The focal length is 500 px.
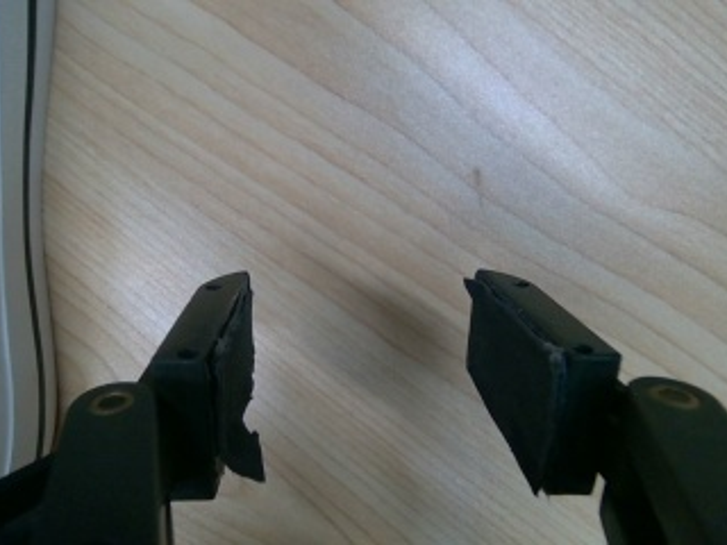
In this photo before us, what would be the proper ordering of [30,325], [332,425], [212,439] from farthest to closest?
[332,425] → [30,325] → [212,439]

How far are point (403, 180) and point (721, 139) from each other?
3.21 inches

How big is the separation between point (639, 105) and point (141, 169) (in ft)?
0.417

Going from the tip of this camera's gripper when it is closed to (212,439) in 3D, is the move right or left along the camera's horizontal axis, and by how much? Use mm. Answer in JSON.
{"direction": "left", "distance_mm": 20}

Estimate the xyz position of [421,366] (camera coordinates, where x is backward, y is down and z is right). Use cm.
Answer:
(-13.2, 2.5, 1.5)

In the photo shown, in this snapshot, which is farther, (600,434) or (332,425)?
(332,425)

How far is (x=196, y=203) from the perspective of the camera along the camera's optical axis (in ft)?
0.403

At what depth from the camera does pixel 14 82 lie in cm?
10.1

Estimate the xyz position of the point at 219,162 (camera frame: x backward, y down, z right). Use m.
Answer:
(-0.123, -0.028, -0.037)

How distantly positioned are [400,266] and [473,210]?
0.077 ft

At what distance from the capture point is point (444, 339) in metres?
0.131

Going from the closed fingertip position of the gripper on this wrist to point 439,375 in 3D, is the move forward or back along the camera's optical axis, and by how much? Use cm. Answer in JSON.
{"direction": "forward", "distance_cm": 2.0}

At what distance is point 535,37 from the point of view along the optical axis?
0.127 meters

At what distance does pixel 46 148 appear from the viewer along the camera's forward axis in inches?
4.67

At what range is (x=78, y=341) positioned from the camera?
0.123m

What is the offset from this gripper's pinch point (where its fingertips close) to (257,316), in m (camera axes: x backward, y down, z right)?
(-0.014, 0.005, -0.027)

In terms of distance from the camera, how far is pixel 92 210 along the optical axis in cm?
12.1

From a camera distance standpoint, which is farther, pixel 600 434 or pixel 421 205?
pixel 421 205

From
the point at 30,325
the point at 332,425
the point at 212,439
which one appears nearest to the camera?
the point at 212,439

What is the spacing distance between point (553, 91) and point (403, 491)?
0.111 metres

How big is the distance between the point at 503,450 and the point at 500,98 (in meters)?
0.092

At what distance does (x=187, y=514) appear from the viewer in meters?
0.129

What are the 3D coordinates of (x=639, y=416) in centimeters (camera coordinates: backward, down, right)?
(-6.5, 1.8, 3.4)

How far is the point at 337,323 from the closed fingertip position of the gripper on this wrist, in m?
0.018

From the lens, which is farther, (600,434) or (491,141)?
(491,141)

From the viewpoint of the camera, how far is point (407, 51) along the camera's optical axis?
4.89 inches

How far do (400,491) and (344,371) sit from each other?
3.7 centimetres
